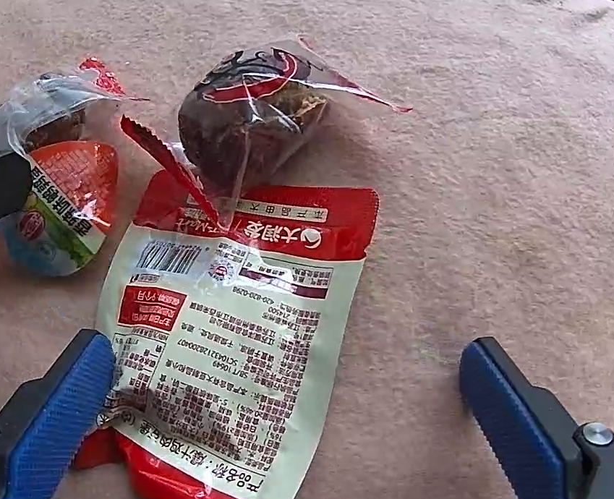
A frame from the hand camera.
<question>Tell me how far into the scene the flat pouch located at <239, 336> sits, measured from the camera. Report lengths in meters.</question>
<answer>approximately 0.113 metres</answer>
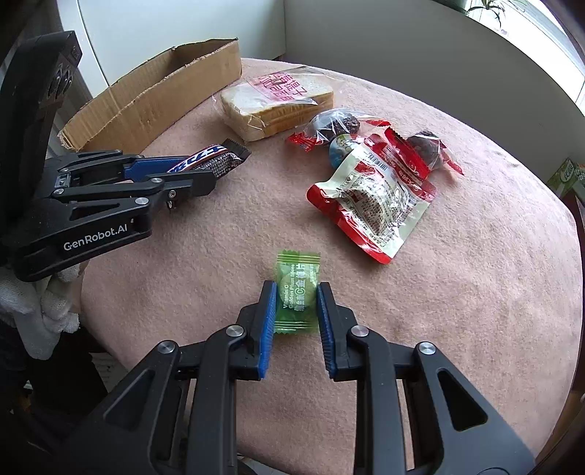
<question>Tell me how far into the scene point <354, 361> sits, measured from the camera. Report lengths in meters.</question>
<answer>approximately 0.065 metres</answer>
